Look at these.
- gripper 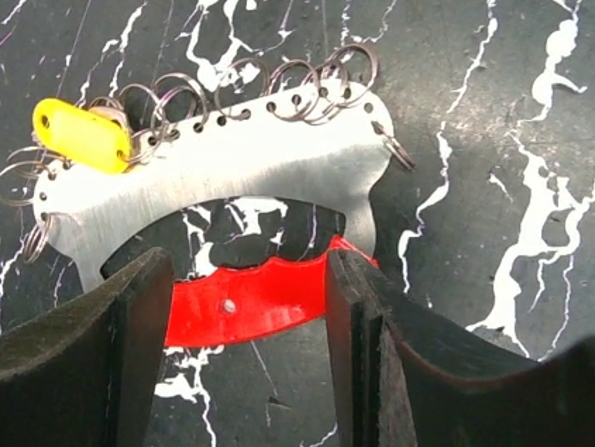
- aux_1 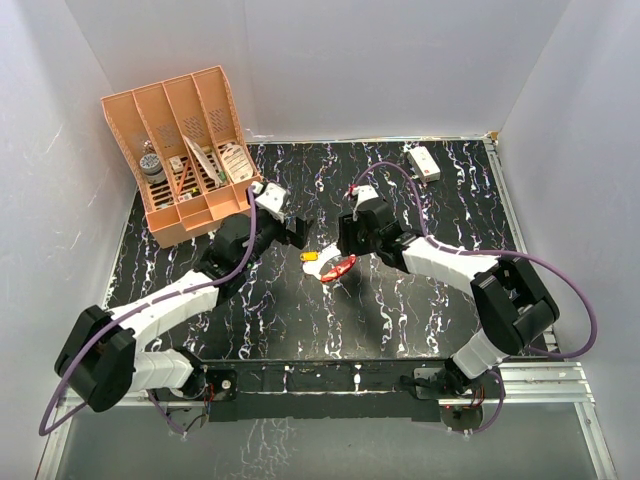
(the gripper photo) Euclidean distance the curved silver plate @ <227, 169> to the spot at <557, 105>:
12.0 cm
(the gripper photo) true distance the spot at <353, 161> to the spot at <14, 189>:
14.7 cm
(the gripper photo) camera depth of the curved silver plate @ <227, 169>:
21.4 cm
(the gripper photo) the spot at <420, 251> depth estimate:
20.4 cm
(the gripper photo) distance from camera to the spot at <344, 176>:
20.6 cm
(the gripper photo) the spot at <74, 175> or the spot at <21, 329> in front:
the spot at <21, 329>
